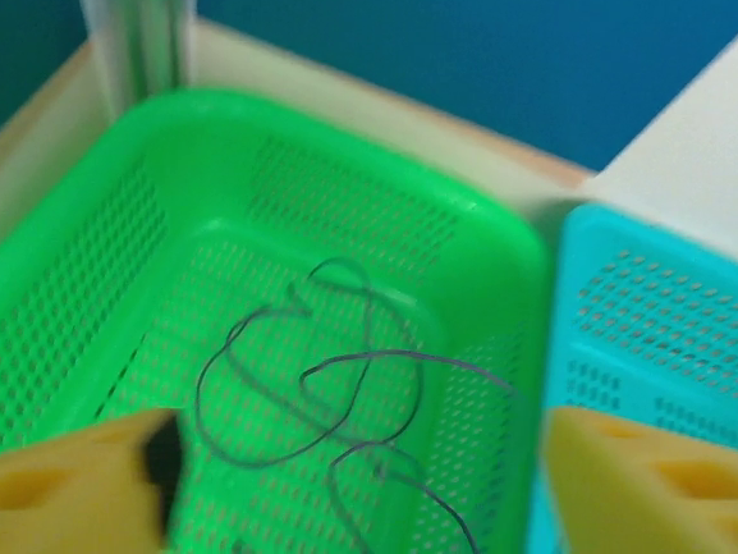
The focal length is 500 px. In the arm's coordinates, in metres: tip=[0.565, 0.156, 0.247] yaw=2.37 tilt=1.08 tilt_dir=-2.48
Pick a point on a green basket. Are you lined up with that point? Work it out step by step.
Green basket: pixel (214, 196)
Spot straight below the gripper: (260, 538)
Error right in the image ≈ -0.055 m
Error up in the image ≈ 0.194 m
Image right, in the arm's axes = (cos(yaw), sin(yaw)) = (cos(2.37), sin(2.37)) = (-0.717, 0.697)
Image up, in the arm's axes = (-sin(yaw), cos(yaw)) = (-0.697, -0.717)
Move = error right * image right + error up * image up = -0.055 * (-0.717, 0.697) + 0.194 * (-0.697, -0.717) = (-0.096, -0.177) m
Goal = tip + move = (0.565, 0.156) + (-0.096, -0.177) = (0.469, -0.021) m
Distance to move = sqrt((-0.096)^2 + (-0.177)^2) = 0.201 m
Lined up (within 0.02 m)? 0.201 >= 0.02, so no
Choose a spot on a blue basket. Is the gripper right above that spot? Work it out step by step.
Blue basket: pixel (656, 337)
Spot straight below the gripper: (260, 538)
Error right in the image ≈ 0.262 m
Error up in the image ≈ 0.125 m
Image right, in the arm's axes = (cos(yaw), sin(yaw)) = (cos(2.37), sin(2.37)) = (-0.717, 0.697)
Image up, in the arm's axes = (-sin(yaw), cos(yaw)) = (-0.697, -0.717)
Move = error right * image right + error up * image up = 0.262 * (-0.717, 0.697) + 0.125 * (-0.697, -0.717) = (-0.275, 0.093) m
Goal = tip + move = (0.565, 0.156) + (-0.275, 0.093) = (0.290, 0.249) m
Distance to move = sqrt((-0.275)^2 + 0.093^2) = 0.290 m
Lined up (within 0.02 m)? 0.290 >= 0.02, so no
